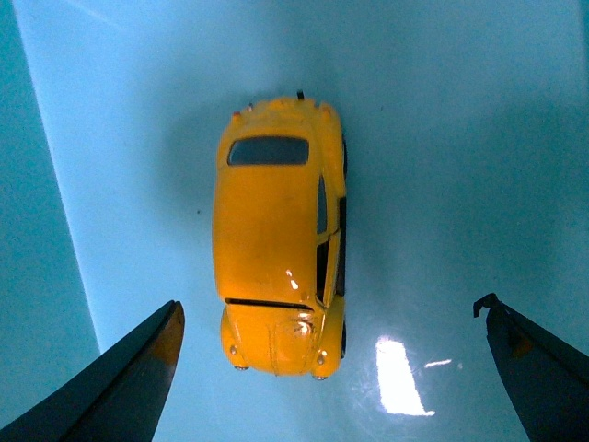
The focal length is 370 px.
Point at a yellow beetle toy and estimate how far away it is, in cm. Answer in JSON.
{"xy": [278, 235], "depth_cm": 11.1}
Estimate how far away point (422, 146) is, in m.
0.139
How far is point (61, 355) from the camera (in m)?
0.164
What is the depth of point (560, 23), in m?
0.123
